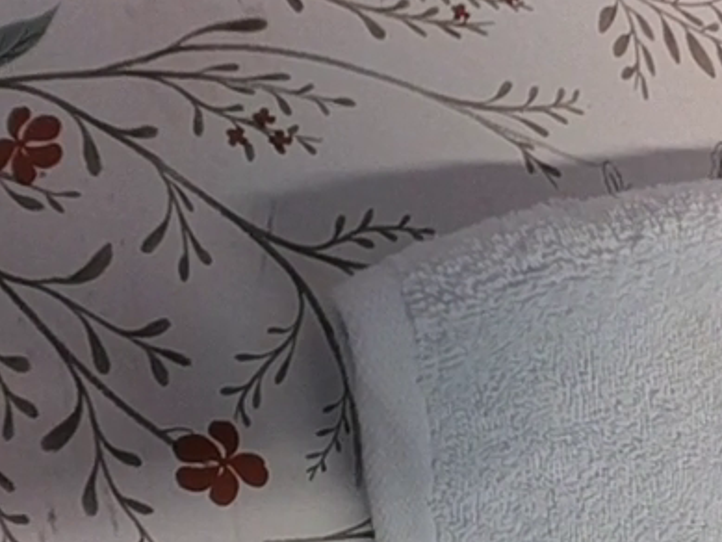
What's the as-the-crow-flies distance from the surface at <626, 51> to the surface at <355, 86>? About 7.0 cm apart.
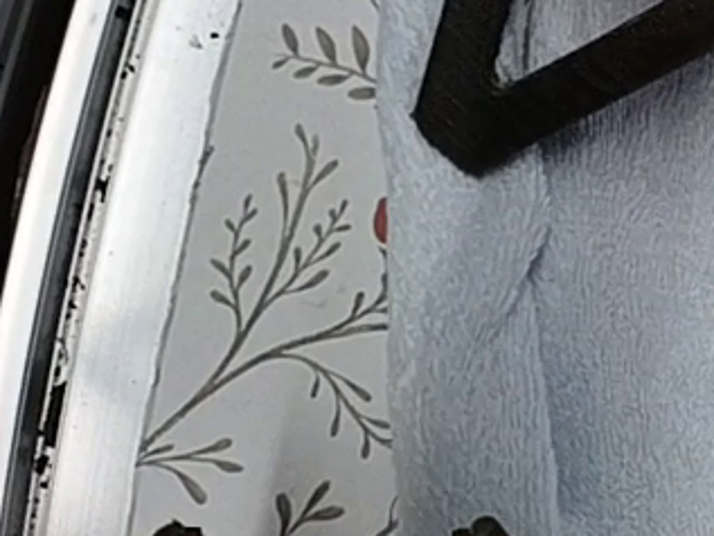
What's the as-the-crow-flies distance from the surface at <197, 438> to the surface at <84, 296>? About 3.5 cm apart.
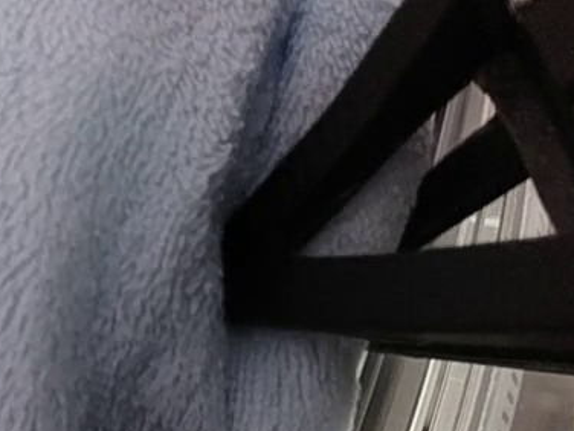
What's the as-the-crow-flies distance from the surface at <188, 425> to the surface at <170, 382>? About 0.8 cm apart.
